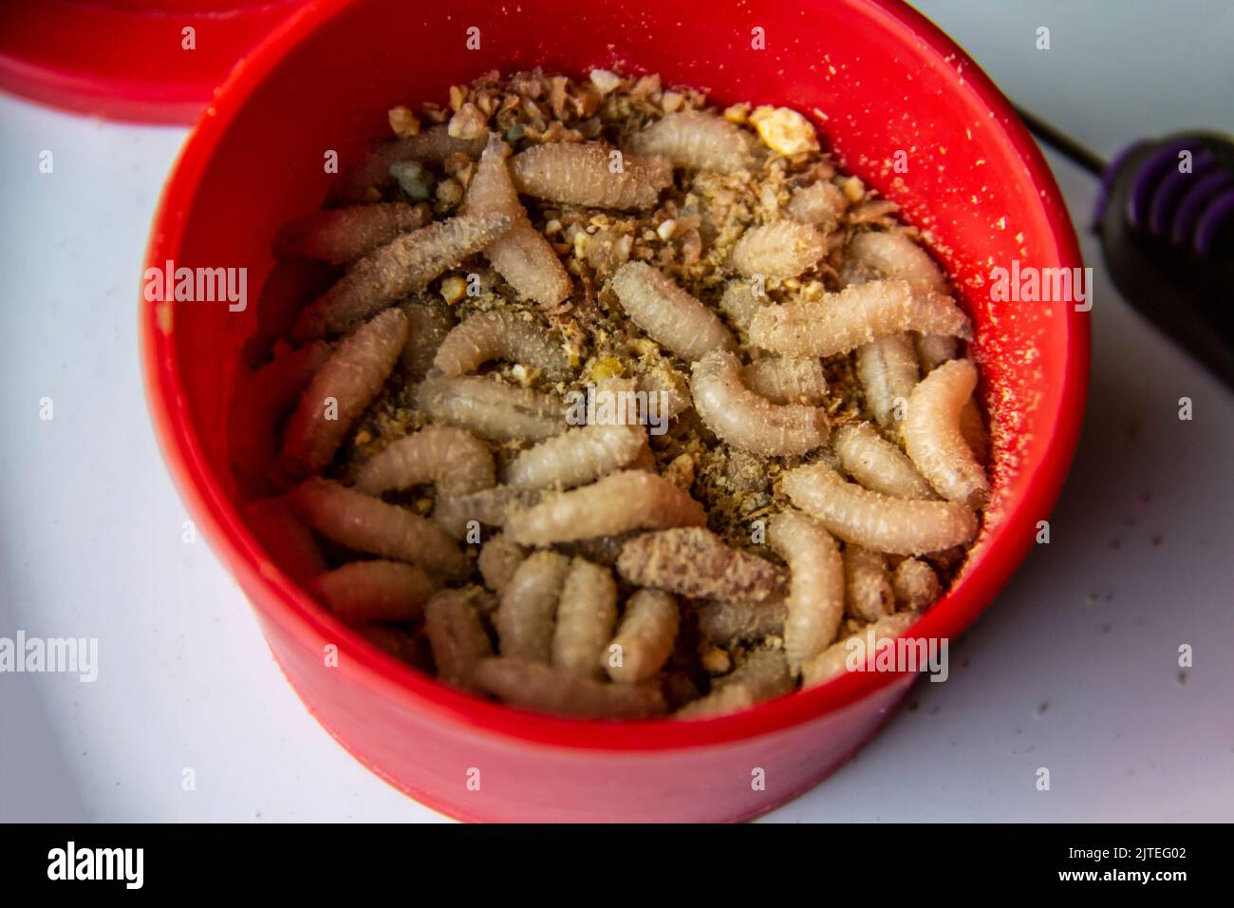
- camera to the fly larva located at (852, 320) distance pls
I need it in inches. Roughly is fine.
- 4 in.
